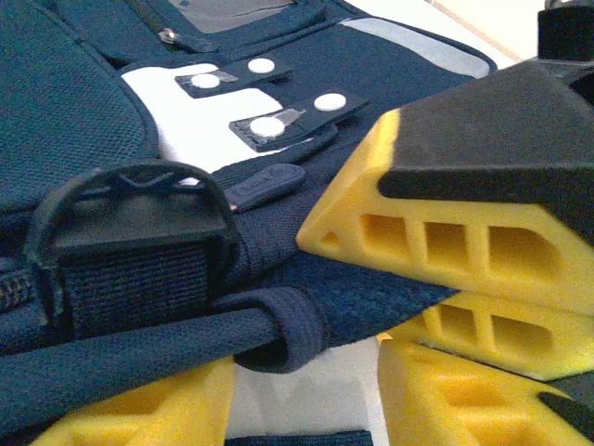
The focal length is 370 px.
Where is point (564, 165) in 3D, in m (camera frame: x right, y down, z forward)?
(0.035, -0.007, 0.047)

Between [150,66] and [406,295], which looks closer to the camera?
[406,295]

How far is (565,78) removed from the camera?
86mm

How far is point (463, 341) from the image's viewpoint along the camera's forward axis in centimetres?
7.6

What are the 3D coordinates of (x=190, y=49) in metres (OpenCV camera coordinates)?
(-0.064, -0.103, 0.217)

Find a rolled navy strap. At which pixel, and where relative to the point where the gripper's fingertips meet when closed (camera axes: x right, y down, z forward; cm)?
(167, 347), offset (-2.4, -1.3, -3.0)

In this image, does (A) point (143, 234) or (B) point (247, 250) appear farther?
(B) point (247, 250)

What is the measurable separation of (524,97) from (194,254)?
0.229 feet

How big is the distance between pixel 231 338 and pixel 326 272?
0.091 ft

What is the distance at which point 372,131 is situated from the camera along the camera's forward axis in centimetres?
8.2

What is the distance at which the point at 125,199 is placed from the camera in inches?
2.73

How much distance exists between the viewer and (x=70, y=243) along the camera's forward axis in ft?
0.20

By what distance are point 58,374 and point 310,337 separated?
1.72 inches

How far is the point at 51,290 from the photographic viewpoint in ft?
0.21

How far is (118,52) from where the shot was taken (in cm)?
20.7

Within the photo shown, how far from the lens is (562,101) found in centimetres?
6.1

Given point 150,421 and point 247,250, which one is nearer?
point 150,421
